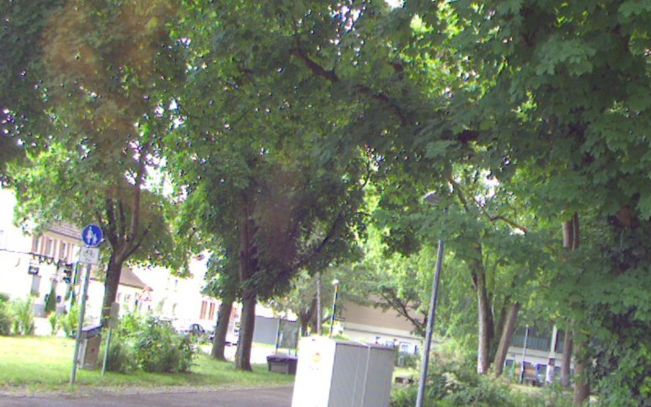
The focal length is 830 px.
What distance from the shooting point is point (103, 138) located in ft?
42.5

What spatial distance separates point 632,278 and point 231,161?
15260mm

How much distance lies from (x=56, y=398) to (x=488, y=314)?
31013 millimetres

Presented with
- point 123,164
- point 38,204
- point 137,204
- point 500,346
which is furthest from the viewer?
point 500,346

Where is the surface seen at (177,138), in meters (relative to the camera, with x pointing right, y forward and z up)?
(-4.81, 28.14, 1.97)

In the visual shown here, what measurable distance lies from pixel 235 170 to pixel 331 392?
560 inches

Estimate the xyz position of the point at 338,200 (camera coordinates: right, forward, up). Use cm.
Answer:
(39, 2499, 4)

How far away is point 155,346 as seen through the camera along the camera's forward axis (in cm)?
2129

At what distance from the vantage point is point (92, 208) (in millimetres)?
31152

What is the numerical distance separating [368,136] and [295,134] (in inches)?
160

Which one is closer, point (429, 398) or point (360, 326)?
point (429, 398)

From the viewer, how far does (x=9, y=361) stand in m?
19.6

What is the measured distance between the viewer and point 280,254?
26.4 m

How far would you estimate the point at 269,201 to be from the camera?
24.9 m

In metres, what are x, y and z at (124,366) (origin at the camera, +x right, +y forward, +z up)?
(-4.70, 19.40, -3.68)

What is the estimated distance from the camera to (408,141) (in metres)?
10.1

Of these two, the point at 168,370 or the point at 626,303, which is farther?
the point at 168,370

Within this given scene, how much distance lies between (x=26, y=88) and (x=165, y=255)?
58.3 ft

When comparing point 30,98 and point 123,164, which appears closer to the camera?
point 123,164

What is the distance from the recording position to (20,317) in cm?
3233

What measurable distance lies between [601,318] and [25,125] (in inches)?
408

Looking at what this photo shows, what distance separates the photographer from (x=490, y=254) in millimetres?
7671

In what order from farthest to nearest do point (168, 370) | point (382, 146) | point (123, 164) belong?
point (168, 370) → point (123, 164) → point (382, 146)
